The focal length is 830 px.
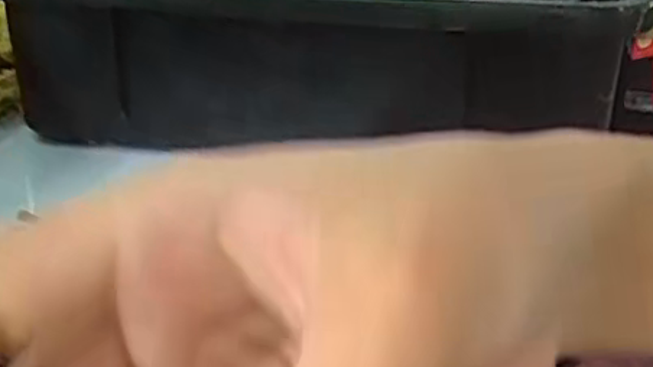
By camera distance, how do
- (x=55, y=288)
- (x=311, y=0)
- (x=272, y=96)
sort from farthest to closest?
(x=272, y=96) → (x=311, y=0) → (x=55, y=288)

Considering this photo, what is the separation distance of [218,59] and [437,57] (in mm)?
117

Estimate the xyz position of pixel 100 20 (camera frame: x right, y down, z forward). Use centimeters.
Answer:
(-11.7, -8.4, 43.0)

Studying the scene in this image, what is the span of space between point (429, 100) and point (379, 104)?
27 millimetres

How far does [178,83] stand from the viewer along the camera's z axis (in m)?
0.45

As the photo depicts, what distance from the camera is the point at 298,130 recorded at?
18.09 inches

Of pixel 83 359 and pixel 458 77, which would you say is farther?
pixel 458 77

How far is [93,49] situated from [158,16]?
0.05m

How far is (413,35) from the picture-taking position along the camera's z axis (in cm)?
39.1

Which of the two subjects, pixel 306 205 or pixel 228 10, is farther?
pixel 228 10

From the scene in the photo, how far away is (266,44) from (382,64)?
60 millimetres

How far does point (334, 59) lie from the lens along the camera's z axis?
41.3cm

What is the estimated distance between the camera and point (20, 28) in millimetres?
453

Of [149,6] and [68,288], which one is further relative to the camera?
[149,6]

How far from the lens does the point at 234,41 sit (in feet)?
1.39

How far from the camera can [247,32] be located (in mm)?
418

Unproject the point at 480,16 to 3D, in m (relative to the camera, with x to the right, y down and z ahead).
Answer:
(0.071, -0.077, 0.379)

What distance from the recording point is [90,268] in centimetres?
13.2

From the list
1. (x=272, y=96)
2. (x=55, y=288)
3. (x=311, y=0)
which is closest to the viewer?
(x=55, y=288)

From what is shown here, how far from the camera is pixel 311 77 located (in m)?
0.43

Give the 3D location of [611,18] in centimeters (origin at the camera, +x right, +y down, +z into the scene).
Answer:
(13.2, -7.6, 37.5)

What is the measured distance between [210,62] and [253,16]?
0.139 feet

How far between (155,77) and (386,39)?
0.13 metres
